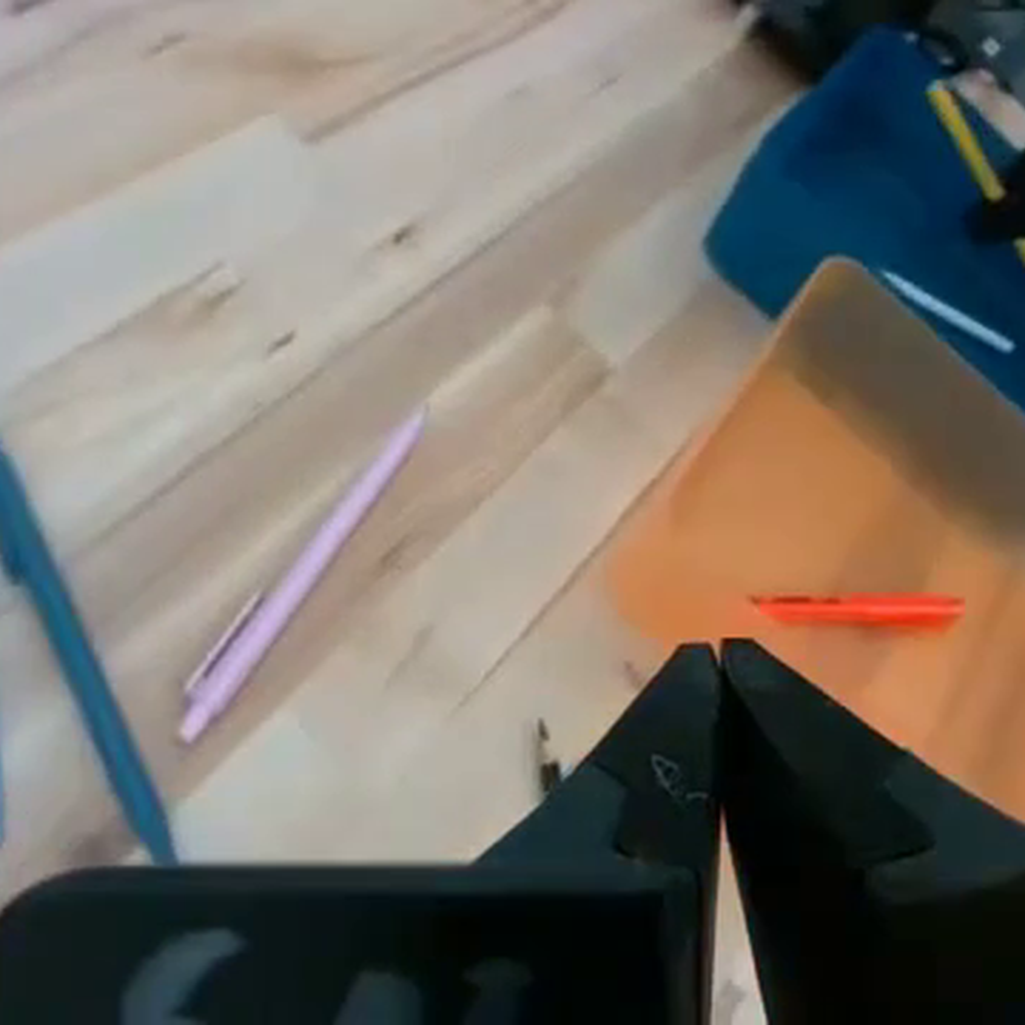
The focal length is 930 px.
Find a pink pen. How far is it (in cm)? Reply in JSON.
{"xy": [254, 630], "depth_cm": 29.2}
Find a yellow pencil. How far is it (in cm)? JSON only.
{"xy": [949, 115], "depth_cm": 51.7}
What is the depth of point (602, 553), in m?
0.369
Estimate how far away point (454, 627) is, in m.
0.327
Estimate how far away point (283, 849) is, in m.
0.274
